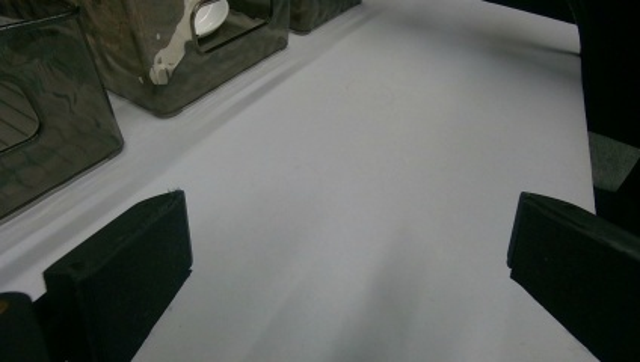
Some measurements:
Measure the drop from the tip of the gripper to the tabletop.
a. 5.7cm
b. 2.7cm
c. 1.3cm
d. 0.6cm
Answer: a
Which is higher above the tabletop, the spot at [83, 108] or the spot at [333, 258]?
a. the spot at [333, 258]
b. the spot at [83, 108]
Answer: b
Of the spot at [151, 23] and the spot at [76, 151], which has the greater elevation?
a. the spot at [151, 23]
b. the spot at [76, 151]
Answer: a
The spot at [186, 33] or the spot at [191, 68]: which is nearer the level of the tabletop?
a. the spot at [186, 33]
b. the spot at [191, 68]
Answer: b
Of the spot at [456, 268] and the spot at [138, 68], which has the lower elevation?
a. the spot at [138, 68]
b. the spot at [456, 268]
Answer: b
